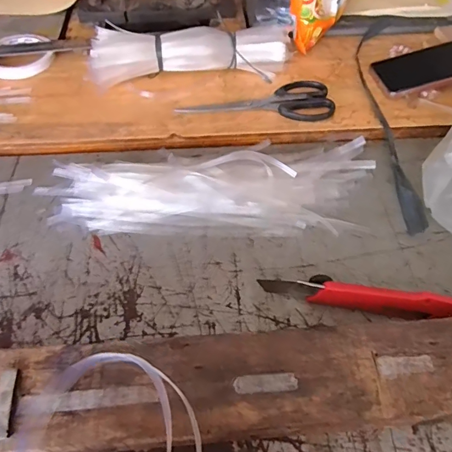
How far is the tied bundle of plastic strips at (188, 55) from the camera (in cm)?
55.8
